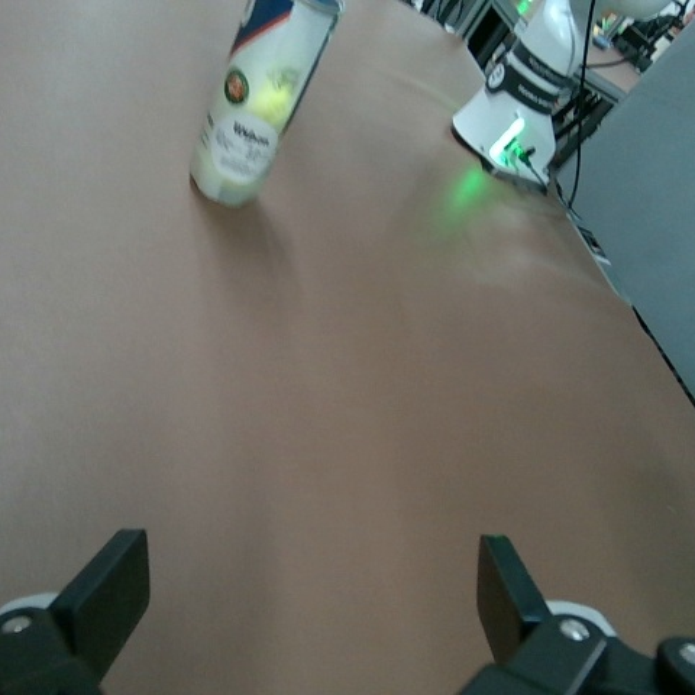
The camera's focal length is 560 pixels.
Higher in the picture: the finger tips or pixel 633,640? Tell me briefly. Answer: The finger tips are higher in the picture.
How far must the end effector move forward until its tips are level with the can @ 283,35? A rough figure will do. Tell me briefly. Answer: The along-axis distance from the fingertips to the can @ 283,35 works out to 31 centimetres.
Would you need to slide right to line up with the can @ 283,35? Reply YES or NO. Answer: NO
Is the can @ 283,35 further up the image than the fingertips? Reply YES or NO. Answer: YES.
